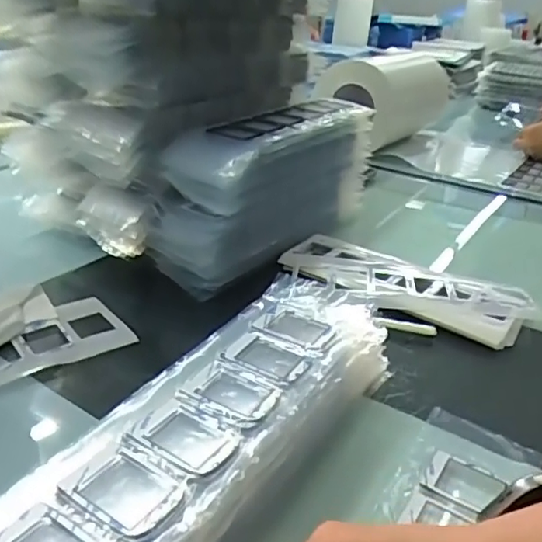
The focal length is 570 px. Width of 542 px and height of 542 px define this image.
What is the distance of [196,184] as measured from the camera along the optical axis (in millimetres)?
512

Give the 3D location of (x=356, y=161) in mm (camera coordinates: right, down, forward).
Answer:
(109, -138, 721)

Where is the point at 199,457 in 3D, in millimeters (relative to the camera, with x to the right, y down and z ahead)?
(-35, 91, 278)

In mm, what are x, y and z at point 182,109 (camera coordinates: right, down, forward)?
(-86, -156, 549)

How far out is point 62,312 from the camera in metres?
0.500

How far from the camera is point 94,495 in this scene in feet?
0.837

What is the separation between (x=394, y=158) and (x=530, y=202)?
0.746 feet

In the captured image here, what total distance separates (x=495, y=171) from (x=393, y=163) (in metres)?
0.385

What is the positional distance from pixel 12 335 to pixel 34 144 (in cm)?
22.9

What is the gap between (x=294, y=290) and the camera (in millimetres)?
422

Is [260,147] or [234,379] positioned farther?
[260,147]

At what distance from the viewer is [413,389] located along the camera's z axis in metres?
0.429

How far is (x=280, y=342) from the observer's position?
369 mm

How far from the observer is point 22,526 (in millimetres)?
239

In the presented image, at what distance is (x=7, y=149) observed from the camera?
0.606 m

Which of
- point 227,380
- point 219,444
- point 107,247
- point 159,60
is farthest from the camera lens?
point 107,247

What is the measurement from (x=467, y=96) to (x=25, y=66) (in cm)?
176.4

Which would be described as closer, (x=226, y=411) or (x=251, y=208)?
(x=226, y=411)

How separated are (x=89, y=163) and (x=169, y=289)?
0.142 m

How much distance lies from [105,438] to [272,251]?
330 millimetres

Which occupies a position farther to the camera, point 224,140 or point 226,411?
point 224,140

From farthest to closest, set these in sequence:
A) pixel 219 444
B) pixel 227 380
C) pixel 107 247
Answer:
pixel 107 247
pixel 227 380
pixel 219 444

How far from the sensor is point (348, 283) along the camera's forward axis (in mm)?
565
